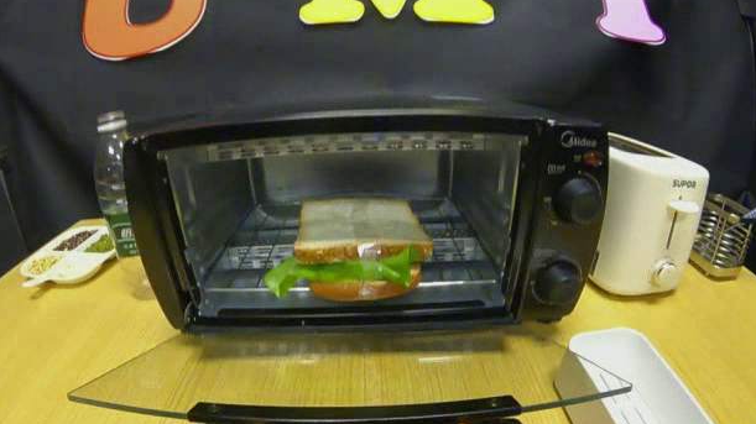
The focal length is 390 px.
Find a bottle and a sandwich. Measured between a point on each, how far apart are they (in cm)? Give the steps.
Bottle: at (111, 121), depth ~ 28.7 cm
Sandwich: at (365, 245), depth ~ 26.7 cm
Difference across the image ~ 27.5 cm
Depth difference = 28.7 - 26.7 = 2.0 cm
Straight-line distance = sqrt(difference across the image**2 + depth difference**2) = sqrt(27.5**2 + 2.0**2) = 27.6 cm
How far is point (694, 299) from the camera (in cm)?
32.1
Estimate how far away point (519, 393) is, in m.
0.246
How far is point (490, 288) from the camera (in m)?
0.289
